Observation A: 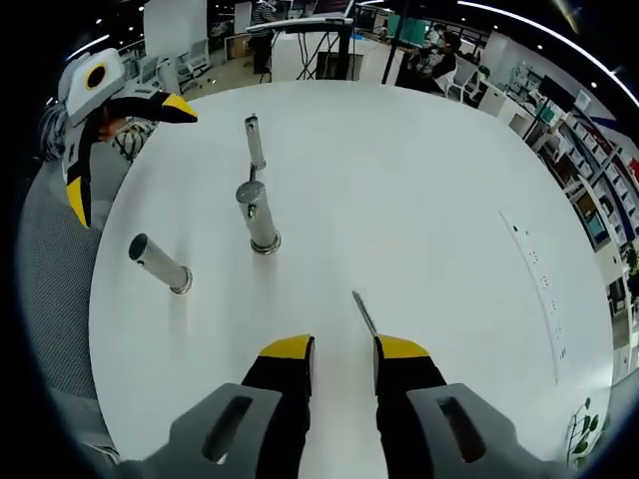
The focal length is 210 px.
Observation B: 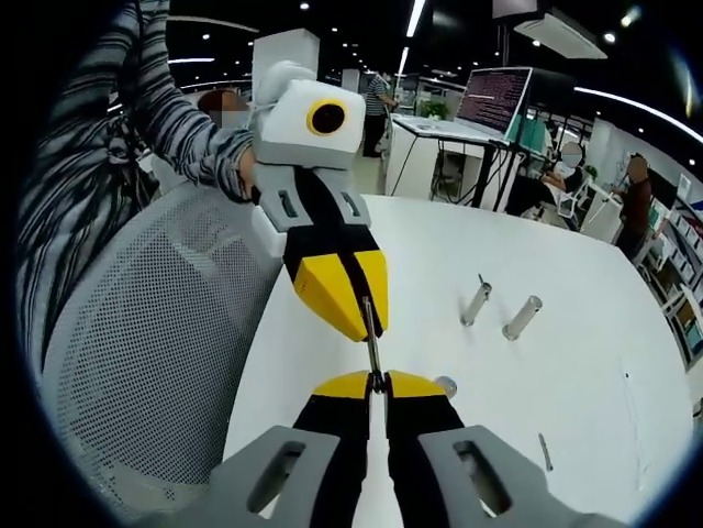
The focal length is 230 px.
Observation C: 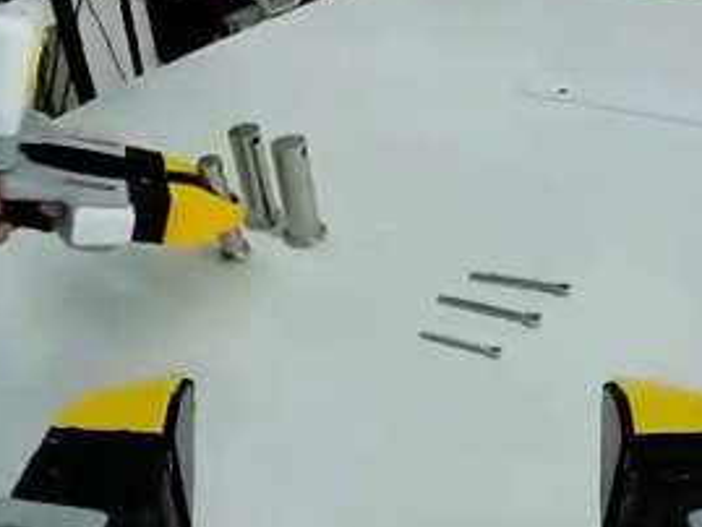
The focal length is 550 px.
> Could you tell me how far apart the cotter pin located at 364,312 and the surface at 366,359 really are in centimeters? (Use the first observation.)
~3.7 cm
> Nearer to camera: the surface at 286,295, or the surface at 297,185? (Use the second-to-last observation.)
That would be the surface at 297,185.
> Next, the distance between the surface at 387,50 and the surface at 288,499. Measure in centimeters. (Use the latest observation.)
~53.3 cm
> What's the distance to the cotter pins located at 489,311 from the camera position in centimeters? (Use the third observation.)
27.0 cm or so.
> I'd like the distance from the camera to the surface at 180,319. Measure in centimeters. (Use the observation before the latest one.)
Approximately 17.6 cm.
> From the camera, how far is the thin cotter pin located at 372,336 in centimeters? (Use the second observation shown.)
Estimated at 11.2 cm.
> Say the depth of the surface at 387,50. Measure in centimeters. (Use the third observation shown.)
60.8 cm or so.
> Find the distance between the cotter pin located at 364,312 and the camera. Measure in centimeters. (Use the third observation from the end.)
15.5 cm.
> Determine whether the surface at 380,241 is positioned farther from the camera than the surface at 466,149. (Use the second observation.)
No
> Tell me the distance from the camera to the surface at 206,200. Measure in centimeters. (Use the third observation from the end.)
Estimated at 19.4 cm.
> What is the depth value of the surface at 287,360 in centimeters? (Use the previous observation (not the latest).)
The camera is 21.8 cm from the surface at 287,360.
